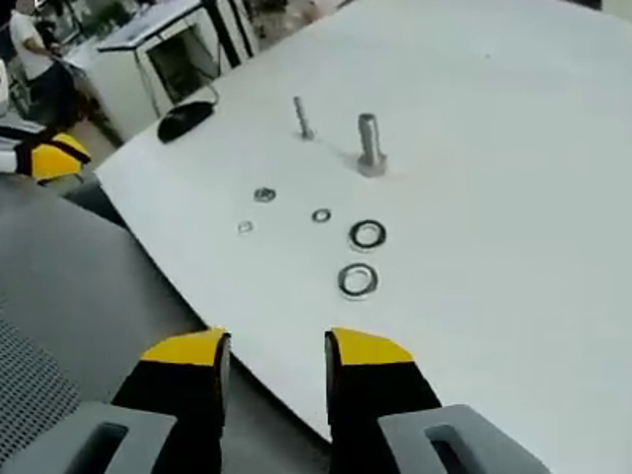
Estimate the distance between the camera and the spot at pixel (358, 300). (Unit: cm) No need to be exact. About 28 cm.
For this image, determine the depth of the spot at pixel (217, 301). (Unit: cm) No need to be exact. Estimated at 30 cm.
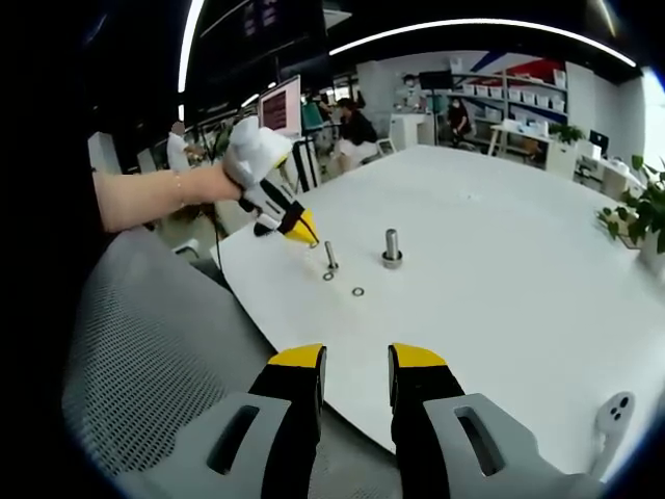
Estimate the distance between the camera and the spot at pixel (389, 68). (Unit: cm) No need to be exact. About 394 cm.
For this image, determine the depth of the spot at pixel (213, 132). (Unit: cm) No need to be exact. Estimated at 366 cm.
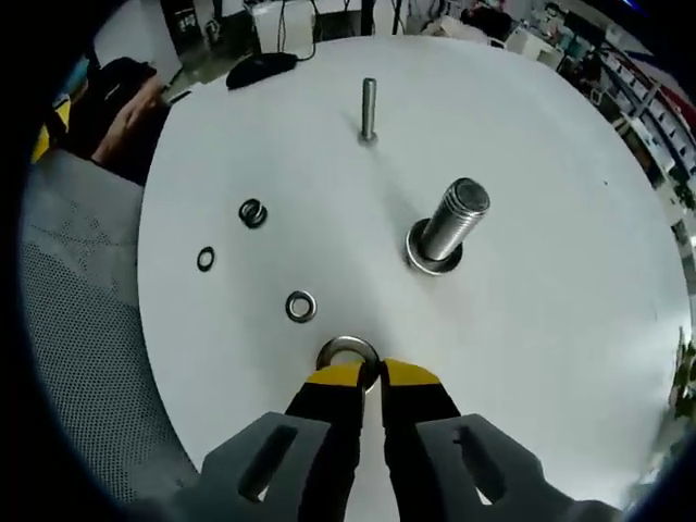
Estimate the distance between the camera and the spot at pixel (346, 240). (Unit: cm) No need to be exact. About 15 cm.
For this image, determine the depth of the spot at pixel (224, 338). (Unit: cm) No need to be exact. Estimated at 12 cm.
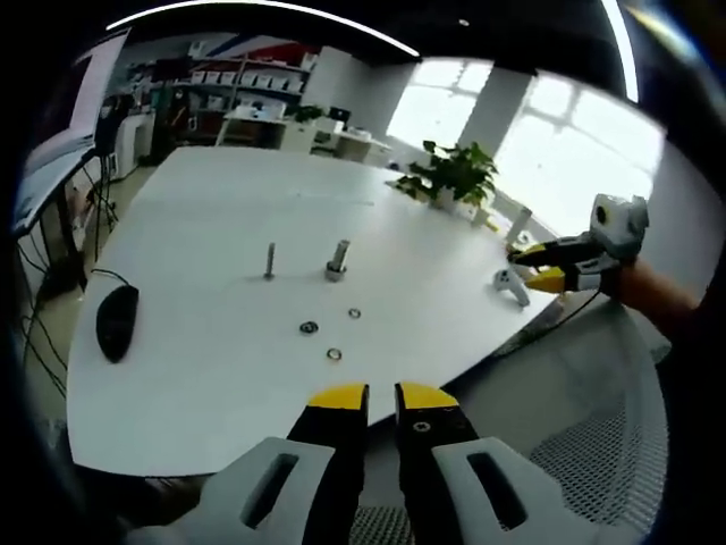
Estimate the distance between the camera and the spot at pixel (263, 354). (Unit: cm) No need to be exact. About 25 cm.
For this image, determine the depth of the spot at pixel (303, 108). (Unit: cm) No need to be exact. Estimated at 270 cm.
